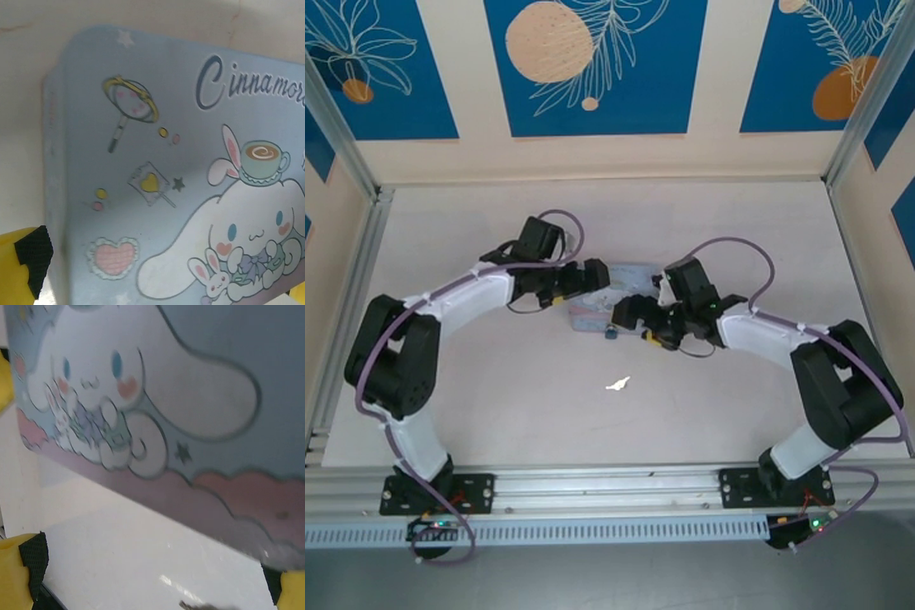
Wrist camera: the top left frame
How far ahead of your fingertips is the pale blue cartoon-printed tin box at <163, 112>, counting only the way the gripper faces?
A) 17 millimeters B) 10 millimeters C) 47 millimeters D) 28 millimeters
D
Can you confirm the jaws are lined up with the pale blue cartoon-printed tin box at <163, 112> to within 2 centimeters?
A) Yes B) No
B
